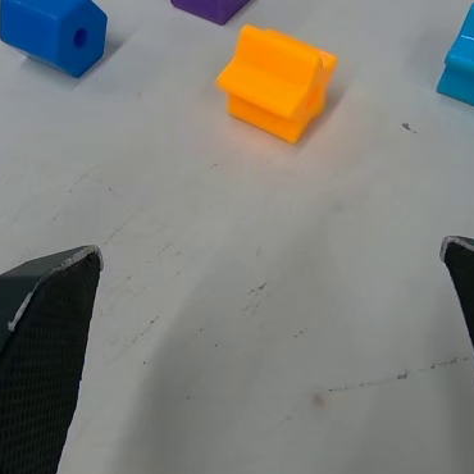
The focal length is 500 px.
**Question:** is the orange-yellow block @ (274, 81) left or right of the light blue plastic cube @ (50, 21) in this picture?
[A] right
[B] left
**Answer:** A

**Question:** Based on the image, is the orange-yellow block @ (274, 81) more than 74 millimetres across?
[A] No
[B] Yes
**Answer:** A

